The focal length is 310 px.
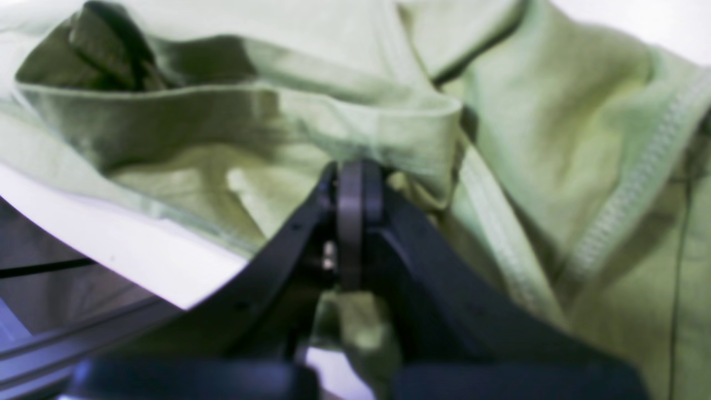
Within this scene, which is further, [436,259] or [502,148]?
[502,148]

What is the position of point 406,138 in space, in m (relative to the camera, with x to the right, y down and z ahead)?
(0.017, -0.021, 0.104)

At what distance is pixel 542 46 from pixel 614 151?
41mm

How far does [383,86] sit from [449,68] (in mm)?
24

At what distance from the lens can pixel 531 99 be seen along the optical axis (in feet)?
0.335

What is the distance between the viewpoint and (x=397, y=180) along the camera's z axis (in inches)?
4.35

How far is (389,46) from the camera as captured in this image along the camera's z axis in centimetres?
11.3

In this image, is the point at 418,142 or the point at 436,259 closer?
the point at 436,259

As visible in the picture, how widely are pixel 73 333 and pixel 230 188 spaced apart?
0.266 metres

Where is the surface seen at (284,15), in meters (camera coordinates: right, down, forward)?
(-0.032, -0.081, 0.133)

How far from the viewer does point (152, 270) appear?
166 mm

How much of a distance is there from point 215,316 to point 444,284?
44 millimetres

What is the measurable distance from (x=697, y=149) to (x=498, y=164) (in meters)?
0.058

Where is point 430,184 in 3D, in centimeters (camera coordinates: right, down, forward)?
(2.6, -0.6, 10.9)

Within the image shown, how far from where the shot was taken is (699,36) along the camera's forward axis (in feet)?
0.308

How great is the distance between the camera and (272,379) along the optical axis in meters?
0.038

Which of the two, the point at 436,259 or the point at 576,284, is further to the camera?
the point at 576,284

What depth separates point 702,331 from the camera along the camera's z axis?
0.096 m

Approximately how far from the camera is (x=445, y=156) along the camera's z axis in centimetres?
10.4

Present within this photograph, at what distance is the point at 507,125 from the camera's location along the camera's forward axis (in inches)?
4.02
